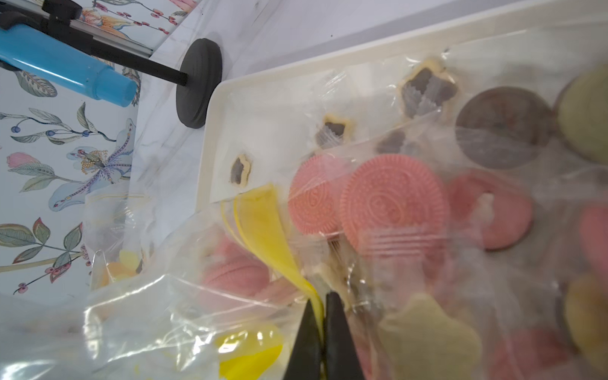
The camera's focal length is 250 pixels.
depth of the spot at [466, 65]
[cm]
11
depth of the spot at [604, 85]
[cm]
7
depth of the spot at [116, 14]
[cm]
49
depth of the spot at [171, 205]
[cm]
40
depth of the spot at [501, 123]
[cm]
9
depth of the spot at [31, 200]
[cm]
56
